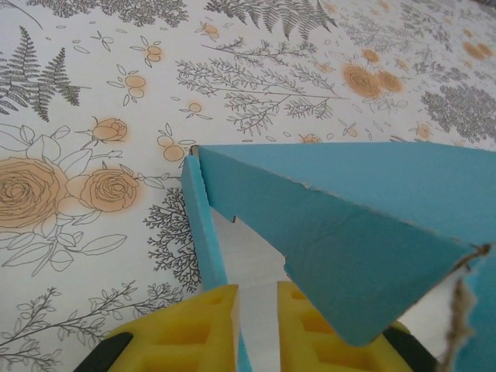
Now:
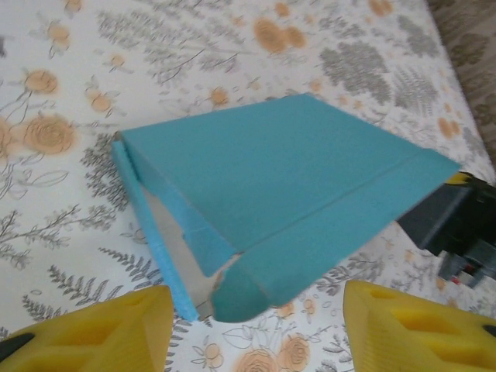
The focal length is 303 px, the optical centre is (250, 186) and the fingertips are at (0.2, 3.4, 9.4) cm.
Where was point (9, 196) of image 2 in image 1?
[50, 267]
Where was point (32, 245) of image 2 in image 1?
[65, 342]
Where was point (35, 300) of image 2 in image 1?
out of view
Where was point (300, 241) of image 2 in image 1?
out of view
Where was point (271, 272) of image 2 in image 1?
out of view
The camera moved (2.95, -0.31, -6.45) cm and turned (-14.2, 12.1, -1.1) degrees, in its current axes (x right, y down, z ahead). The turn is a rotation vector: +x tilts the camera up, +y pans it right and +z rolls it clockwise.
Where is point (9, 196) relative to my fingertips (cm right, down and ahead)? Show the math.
Match in image 1: (50, 267)
Lens distortion: small
Corrected for the turn = (50, 267) rotated by (14.2, -12.1, 1.1) degrees = (-49, 192)
Parallax in x = -49 - 9 = -58 px
Pixels from centre = -49 - 250 = -299 px
Depth = (focal length × move right - pixels from centre × move ahead) / parallax = (303 × 2.95 - (-299) × (-6.45)) / (-58) = (893.85 - 1928.55) / (-58) = -1034.7 / (-58) = 17.8 cm
Right of the camera ≈ -14.3 cm
Down from the camera ≈ 0.6 cm
Offset = (right, down, depth) - fingertips = (-14.3, 0.6, 17.8) - (0.2, 3.4, 9.4) = (-14.5, -2.8, 8.4) cm
Between the fingers? no
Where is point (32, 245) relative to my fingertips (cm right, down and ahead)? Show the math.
Match in image 1: (65, 342)
Lens distortion: small
Corrected for the turn = (65, 342) rotated by (14.2, -12.1, 1.1) degrees = (-15, 269)
Parallax in x = -15 - 32 = -47 px
Pixels from centre = -15 - 250 = -265 px
Depth = (focal length × move right - pixels from centre × move ahead) / parallax = (303 × 2.95 - (-265) × (-6.45)) / (-47) = (893.85 - 1709.25) / (-47) = -815.4 / (-47) = 17.3 cm
Right of the camera ≈ -12.6 cm
Down from the camera ≈ 3.4 cm
Offset = (right, down, depth) - fingertips = (-12.6, 3.4, 17.3) - (0.2, 3.4, 9.4) = (-12.8, 0.0, 7.9) cm
Between the fingers? no
